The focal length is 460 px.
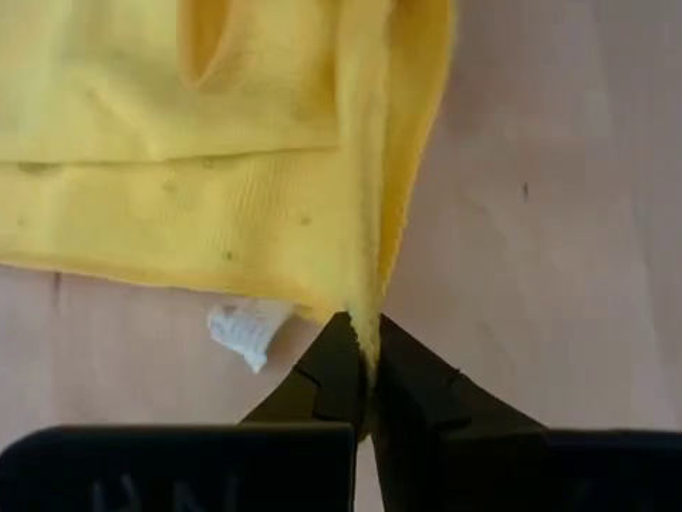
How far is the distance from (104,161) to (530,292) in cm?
14.2

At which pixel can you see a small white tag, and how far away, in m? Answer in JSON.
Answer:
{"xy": [249, 327], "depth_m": 0.145}

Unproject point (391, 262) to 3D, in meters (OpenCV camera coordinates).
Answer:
(0.014, 0.002, 0.134)

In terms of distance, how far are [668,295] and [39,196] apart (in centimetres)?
20.1

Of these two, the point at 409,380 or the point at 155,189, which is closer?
the point at 409,380

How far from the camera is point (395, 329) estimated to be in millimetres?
94

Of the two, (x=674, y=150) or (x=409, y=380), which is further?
(x=674, y=150)

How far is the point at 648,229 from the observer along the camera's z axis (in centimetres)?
13.5

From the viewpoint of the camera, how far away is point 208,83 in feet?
0.483

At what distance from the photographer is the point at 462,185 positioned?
143 mm

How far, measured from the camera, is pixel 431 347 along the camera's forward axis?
13.9 centimetres

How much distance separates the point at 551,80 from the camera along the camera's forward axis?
143 mm

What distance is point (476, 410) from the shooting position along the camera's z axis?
62mm

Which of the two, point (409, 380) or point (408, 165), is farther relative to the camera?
point (408, 165)

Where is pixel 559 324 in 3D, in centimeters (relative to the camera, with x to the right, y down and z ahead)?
(6.2, 2.0, 13.5)

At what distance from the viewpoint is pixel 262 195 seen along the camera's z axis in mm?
143

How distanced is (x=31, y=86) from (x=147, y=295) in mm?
86

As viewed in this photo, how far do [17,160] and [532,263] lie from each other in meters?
0.175
